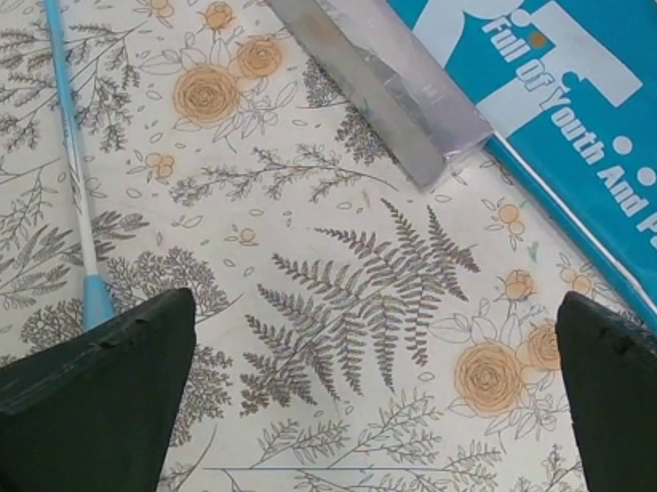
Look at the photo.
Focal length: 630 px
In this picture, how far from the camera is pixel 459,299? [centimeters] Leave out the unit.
35.9
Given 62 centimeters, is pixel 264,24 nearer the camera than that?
yes
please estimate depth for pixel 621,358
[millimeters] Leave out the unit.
106
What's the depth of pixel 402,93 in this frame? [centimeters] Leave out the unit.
33.7
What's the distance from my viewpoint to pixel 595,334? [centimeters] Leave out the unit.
11.8
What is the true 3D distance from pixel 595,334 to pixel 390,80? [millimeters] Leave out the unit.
247
